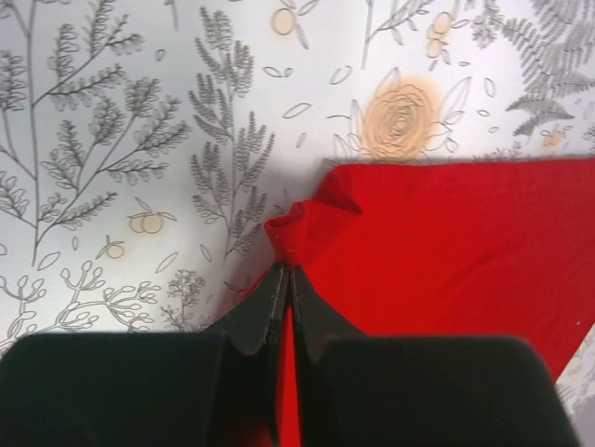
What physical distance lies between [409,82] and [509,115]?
7.6 centimetres

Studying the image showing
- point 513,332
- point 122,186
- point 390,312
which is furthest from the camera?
point 513,332

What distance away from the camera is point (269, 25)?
0.139m

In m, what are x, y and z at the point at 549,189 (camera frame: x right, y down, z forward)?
(0.180, -0.026, 0.250)

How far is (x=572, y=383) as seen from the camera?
47.0 centimetres

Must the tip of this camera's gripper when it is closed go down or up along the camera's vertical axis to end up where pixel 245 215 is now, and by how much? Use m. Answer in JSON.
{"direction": "up", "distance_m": 0.023}

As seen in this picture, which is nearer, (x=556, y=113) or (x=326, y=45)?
(x=326, y=45)

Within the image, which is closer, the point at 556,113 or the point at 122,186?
the point at 122,186

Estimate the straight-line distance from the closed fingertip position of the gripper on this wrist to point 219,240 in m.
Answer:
0.043

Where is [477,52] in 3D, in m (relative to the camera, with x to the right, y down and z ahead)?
(0.093, -0.086, 0.179)

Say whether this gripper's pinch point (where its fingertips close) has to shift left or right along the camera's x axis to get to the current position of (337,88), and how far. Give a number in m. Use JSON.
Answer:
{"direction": "right", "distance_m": 0.022}

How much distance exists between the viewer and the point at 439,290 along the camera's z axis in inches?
10.20

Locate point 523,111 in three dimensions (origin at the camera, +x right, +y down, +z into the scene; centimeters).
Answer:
(13.5, -6.7, 20.8)

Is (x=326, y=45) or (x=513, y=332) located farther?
(x=513, y=332)

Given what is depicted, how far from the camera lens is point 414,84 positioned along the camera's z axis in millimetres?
174

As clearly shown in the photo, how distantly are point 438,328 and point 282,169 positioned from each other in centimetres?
19.5

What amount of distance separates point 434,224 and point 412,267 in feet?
0.104

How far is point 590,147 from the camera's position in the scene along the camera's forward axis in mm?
248

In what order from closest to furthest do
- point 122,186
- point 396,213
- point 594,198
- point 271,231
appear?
point 122,186
point 271,231
point 396,213
point 594,198

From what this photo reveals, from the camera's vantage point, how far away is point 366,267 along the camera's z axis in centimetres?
22.1

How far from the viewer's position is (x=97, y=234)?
0.152m

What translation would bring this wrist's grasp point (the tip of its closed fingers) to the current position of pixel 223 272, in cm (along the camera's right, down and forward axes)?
(-3.2, 0.5, 3.6)

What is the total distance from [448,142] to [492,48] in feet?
0.159

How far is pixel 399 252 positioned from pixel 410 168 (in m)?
0.056

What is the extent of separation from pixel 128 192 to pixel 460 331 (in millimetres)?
271

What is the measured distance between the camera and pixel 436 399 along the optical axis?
0.029 metres

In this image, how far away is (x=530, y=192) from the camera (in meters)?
0.244
